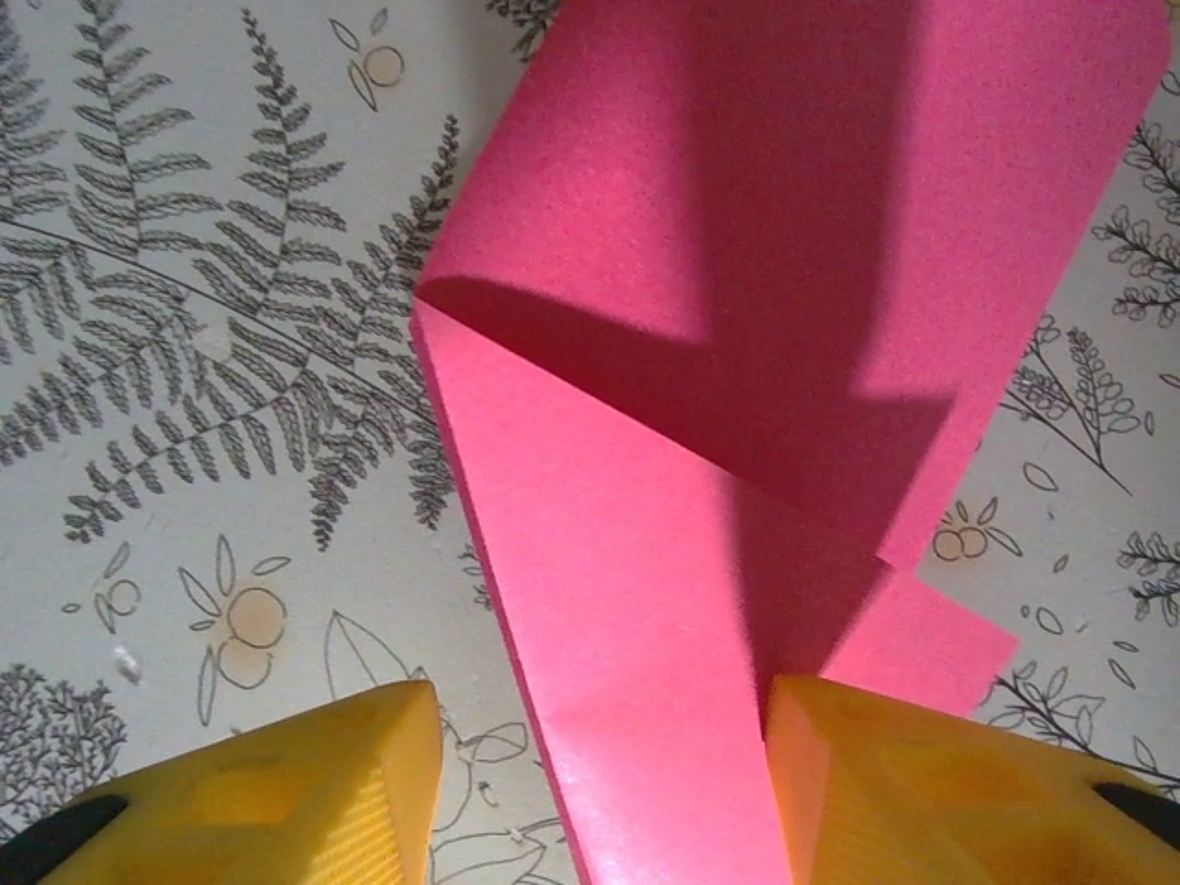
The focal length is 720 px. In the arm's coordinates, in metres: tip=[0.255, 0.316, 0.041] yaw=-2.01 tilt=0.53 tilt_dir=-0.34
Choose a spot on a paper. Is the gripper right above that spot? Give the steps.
Paper: pixel (780, 247)
Spot straight below the gripper: (609, 687)
Offset right in the image ≈ 0.029 m
Offset up in the image ≈ 0.068 m
Image right, in the arm's axes = (cos(yaw), sin(yaw)) = (cos(-2.01), sin(-2.01)) = (-0.425, -0.905)
Image up, in the arm's axes = (-sin(yaw), cos(yaw)) = (0.905, -0.425)
Move = offset right × image right + offset up × image up = 0.029 × (-0.425, -0.905) + 0.068 × (0.905, -0.425) = (0.049, -0.055) m
Target = tip + move = (0.255, 0.316) + (0.049, -0.055) = (0.304, 0.261) m
Length of the move = √(0.049² + (-0.055)²) = 0.074 m
Lined up (within 0.02 m)? 0.074 ≥ 0.02, so no
